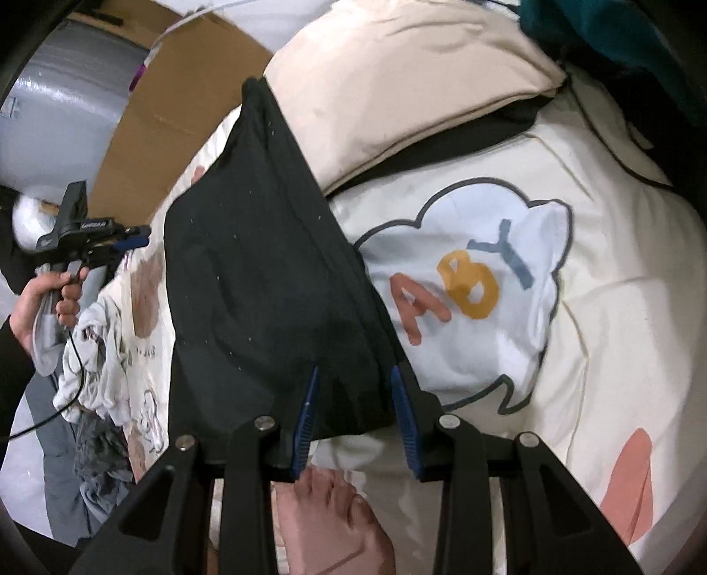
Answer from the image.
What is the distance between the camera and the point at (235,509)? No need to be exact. 0.04 m.
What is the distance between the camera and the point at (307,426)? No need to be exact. 0.08 m.
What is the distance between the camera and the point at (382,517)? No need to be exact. 0.15 m.
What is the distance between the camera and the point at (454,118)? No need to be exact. 0.13 m.
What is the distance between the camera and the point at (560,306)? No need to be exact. 0.11 m.
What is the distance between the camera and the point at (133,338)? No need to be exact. 0.44 m.
